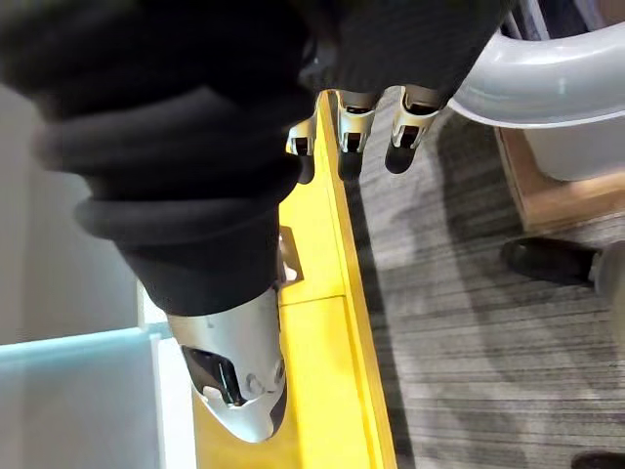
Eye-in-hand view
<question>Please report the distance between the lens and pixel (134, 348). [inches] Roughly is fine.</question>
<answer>38 inches or so.</answer>
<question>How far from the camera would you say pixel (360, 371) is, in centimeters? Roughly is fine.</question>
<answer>I'd say 46 centimeters.</answer>
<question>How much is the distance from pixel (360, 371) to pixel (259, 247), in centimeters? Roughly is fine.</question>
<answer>Roughly 45 centimeters in a straight line.</answer>
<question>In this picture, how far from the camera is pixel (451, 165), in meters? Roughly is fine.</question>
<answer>Roughly 0.62 meters from the viewpoint.</answer>
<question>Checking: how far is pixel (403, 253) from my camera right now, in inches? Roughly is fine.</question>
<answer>26 inches from the camera.</answer>
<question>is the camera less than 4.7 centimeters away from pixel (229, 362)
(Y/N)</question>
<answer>N</answer>
